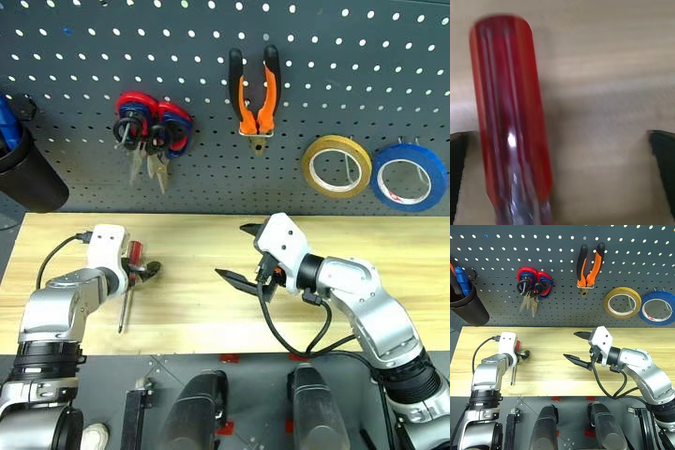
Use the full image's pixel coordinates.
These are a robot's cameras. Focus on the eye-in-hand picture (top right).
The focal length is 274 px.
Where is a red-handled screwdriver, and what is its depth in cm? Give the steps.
Pixel: (511, 149)
Edges: (481, 151), (547, 142)
Apparent size = √((547 − 481)² + (151 − 142)²) = 67 px
Real size ≈ 2.3 cm
Depth = focal length × real size ÷ apparent size = 274 × 2.3 ÷ 67 = 9.4 cm
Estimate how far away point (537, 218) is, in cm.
8.9
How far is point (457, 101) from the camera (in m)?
0.11
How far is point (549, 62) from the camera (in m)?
0.11
